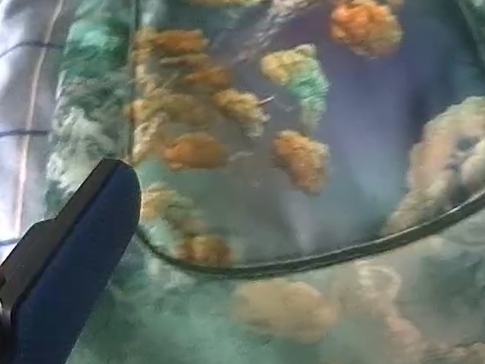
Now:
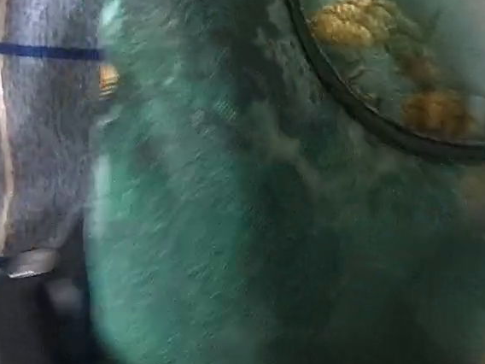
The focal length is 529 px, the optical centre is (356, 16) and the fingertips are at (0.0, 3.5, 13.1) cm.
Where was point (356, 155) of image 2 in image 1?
[153, 279]
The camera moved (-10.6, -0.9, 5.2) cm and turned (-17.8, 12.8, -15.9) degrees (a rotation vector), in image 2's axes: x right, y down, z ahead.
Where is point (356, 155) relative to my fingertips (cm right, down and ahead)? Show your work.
Match in image 1: (153, 279)
Lens distortion: too large to triangulate
Estimated depth ≈ 8.2 cm
Right of the camera = (x - centre x) * depth / focal length = (356 - 356) * 8.2 / 529 = 0.0 cm
Down from the camera = (y - centre y) * depth / focal length = (155 - 16) * 8.2 / 529 = 2.2 cm
From the fingertips = (right, down, depth) - fingertips = (0.0, 2.2, 8.2) - (0.0, 3.5, 13.1) = (0.0, -1.3, -4.9) cm
Would the fingertips close on that exact spot? no
